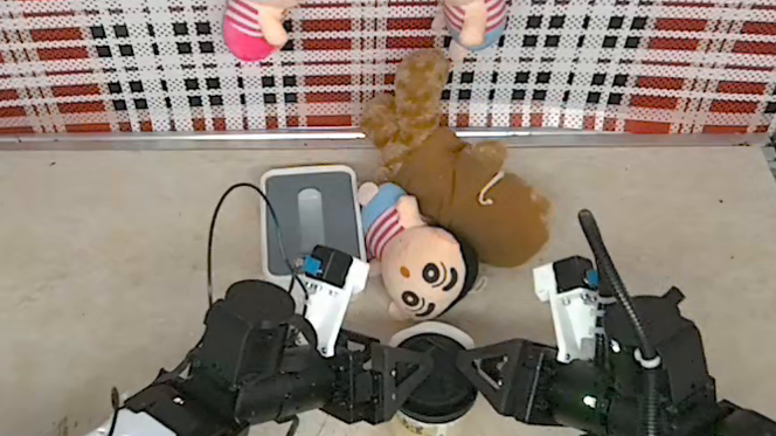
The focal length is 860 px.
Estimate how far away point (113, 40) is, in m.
1.159
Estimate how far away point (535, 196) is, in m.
1.036
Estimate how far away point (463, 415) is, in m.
0.782
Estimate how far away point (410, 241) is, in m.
1.002
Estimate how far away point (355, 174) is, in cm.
111.8
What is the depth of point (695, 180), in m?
1.208
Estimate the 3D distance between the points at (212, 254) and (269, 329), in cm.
7.3
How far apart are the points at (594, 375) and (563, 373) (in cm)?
2.6
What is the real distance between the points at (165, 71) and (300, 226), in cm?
31.8
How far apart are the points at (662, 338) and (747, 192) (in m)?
0.685
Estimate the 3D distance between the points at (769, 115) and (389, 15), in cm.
58.7
